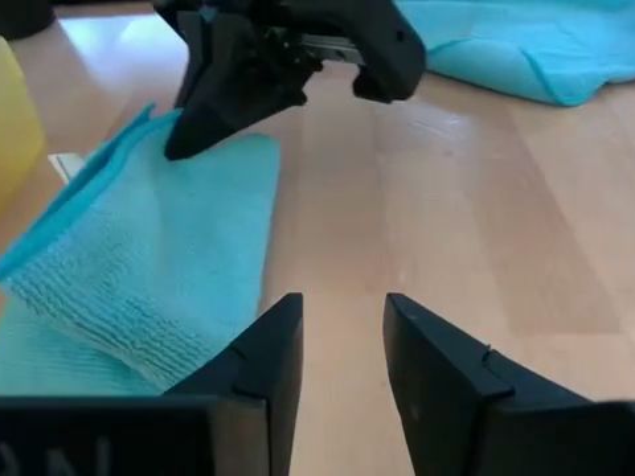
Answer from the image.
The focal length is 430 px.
Is it the case that the spot at x=111, y=89 is closer to the camera than the spot at x=385, y=172? (yes/no)
=> no
Is it the case that the spot at x=278, y=251 is closer to the camera than the spot at x=151, y=288? (yes/no)
=> no
Is it the case that the spot at x=443, y=25 is closer to the camera than the spot at x=258, y=273? (yes/no)
=> no
Camera-to-spot at x=462, y=319 range? Round it.
=> 7 in
Distance of the spot at x=443, y=25 relative to the spot at x=258, y=273? Round it.
=> 12 in
